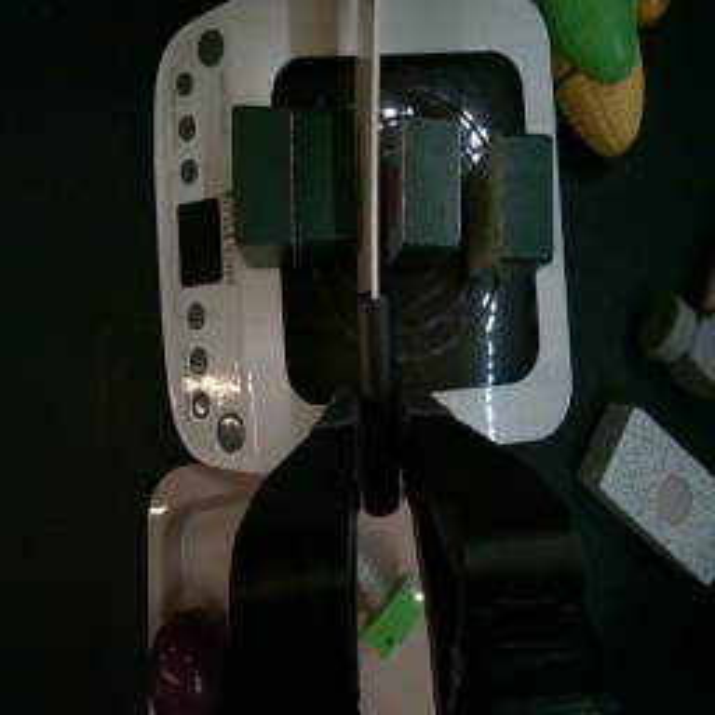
The estimated depth of the spot at (x=202, y=356) from the camera is 19 cm.
The distance from the camera to the spot at (x=627, y=512) is 22 cm.
Between the spot at (x=462, y=65) and the spot at (x=590, y=654), the object deeper in the scene is the spot at (x=462, y=65).
In camera coordinates, the spot at (x=141, y=269) has a depth of 22 cm.
The spot at (x=182, y=386) is at a depth of 20 cm.
